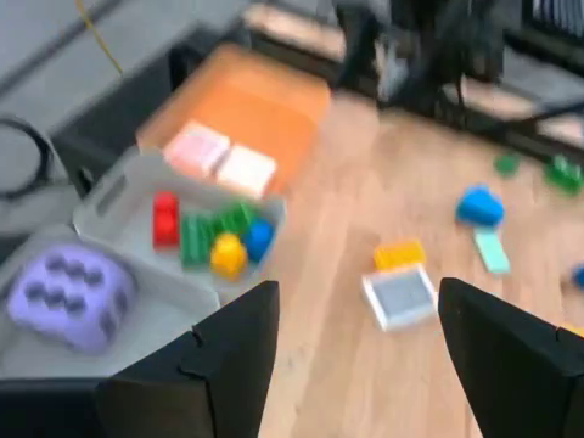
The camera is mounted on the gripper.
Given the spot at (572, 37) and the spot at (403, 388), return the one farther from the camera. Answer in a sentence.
That's the spot at (572, 37).
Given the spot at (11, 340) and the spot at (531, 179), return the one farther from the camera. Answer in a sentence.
That's the spot at (531, 179).
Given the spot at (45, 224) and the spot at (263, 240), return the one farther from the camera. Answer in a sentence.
That's the spot at (45, 224).
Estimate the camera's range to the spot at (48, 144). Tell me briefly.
Roughly 147 cm from the viewpoint.
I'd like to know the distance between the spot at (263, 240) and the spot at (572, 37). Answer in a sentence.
I get 85 cm.
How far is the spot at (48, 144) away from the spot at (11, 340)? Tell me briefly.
roughly 129 cm
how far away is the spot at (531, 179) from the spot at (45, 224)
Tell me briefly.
Roughly 143 cm.
